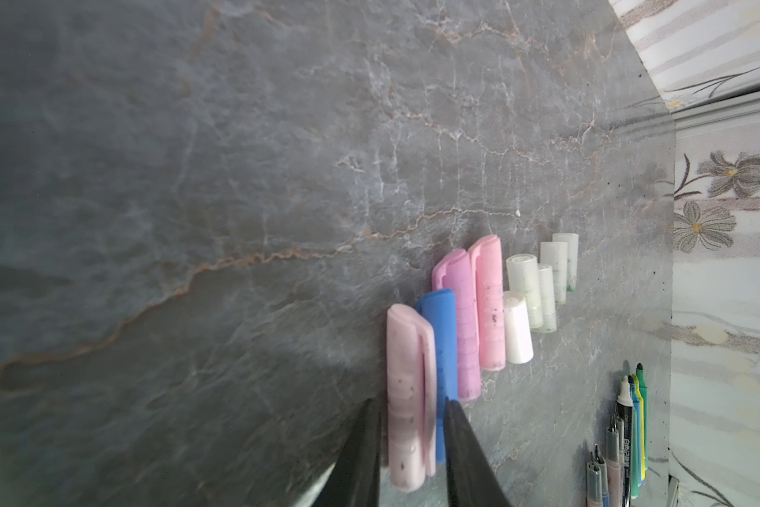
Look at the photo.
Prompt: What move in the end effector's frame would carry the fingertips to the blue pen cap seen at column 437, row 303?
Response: right by 0.9 centimetres; up by 2.7 centimetres; forward by 2.0 centimetres

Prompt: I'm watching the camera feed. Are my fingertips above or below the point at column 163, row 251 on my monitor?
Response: below

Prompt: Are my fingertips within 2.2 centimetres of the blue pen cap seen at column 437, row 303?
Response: nope

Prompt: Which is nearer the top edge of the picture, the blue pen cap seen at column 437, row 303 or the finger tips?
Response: the blue pen cap seen at column 437, row 303

